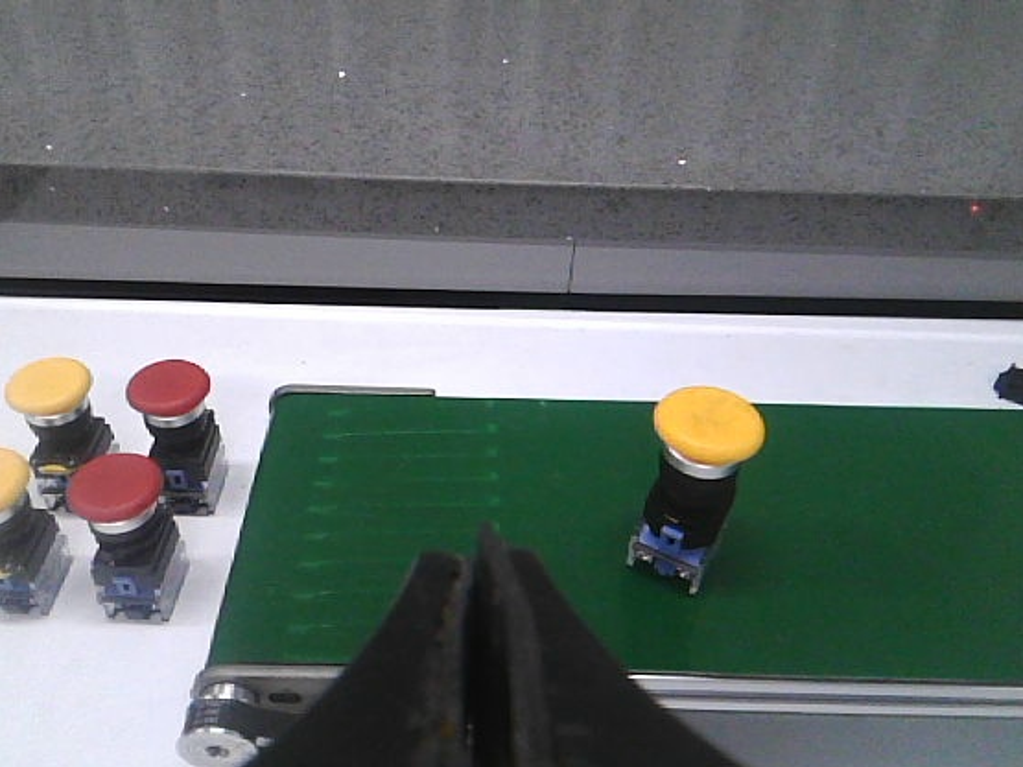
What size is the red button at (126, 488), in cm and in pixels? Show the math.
Physical size ≈ 3.7 cm
Opposite edges: (69, 488), (161, 488)
Apparent size = 161 − 69 = 92 px
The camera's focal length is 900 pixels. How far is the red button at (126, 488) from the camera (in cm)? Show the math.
Depth = focal length × physical size ÷ apparent size = 900 × 3.7 ÷ 92 = 36.2 cm
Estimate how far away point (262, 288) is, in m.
0.609
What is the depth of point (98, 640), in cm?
41.2
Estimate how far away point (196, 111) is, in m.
0.598
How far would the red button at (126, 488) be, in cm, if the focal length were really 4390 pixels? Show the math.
Depth = focal length × physical size ÷ apparent size = 4390 × 3.7 ÷ 92 = 176.6 cm
